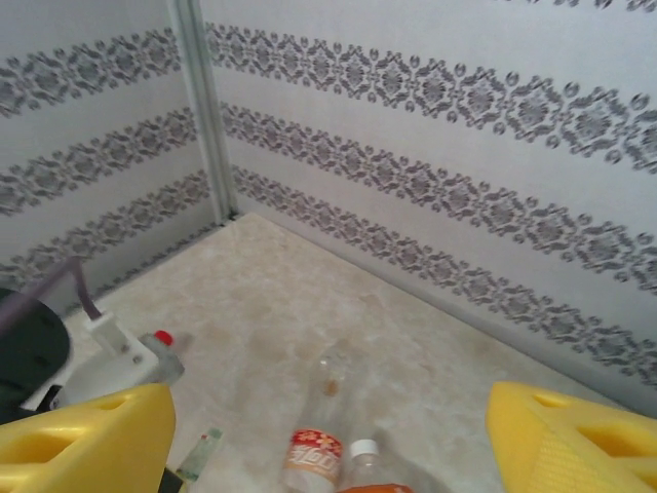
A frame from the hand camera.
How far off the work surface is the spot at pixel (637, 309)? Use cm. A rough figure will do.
14

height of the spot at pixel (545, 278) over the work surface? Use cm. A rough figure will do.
13

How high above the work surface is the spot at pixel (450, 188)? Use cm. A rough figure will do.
21

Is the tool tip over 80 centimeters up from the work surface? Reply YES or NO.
NO

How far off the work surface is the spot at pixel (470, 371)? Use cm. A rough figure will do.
0

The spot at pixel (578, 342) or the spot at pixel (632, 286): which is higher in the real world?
spot at pixel (632, 286)

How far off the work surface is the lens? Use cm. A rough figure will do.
50

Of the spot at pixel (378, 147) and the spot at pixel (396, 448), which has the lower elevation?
spot at pixel (396, 448)

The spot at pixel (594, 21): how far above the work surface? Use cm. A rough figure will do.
42

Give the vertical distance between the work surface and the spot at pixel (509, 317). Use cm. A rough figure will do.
4

